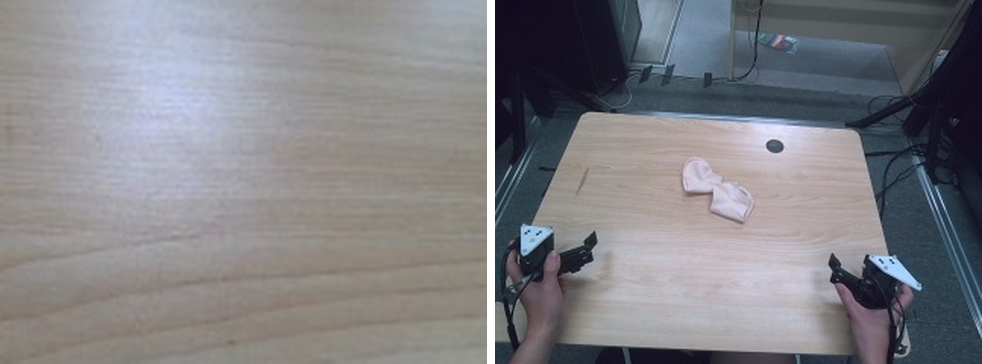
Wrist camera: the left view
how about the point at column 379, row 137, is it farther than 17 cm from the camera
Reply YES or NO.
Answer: YES
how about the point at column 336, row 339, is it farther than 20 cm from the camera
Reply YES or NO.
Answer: NO
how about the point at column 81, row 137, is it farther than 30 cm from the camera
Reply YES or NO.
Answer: NO
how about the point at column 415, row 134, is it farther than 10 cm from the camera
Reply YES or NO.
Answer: YES
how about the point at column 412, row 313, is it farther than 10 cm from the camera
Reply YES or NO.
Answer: YES
